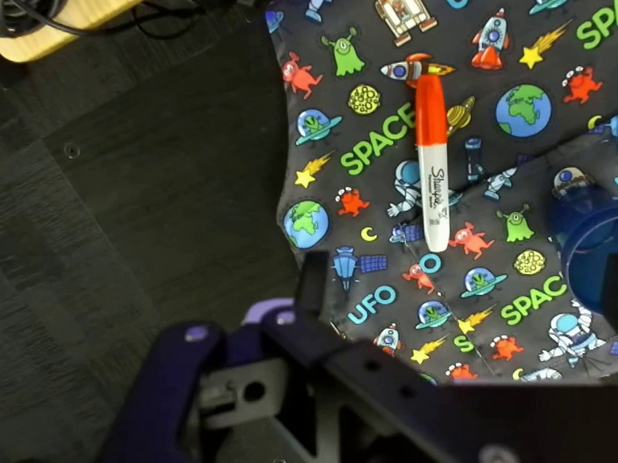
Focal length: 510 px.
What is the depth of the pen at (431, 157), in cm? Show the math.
Physical size ≈ 13.9 cm
Opposite edges: (430, 73), (434, 252)
Apparent size = √((434 - 430)² + (252 - 73)²) = 179 px
Distance = focal length × physical size / apparent size = 510 × 13.9 / 179 = 39.6 cm
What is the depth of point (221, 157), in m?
0.407
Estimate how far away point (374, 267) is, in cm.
43.2
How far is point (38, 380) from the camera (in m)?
1.482
